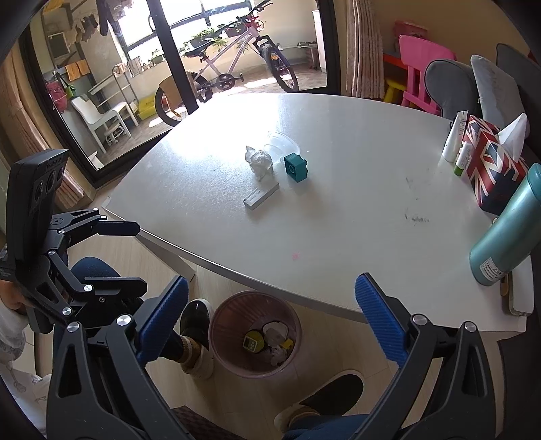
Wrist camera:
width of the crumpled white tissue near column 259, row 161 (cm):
3.6
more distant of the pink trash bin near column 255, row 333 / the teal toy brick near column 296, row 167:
pink trash bin
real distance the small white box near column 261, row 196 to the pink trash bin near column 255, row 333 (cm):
45.9
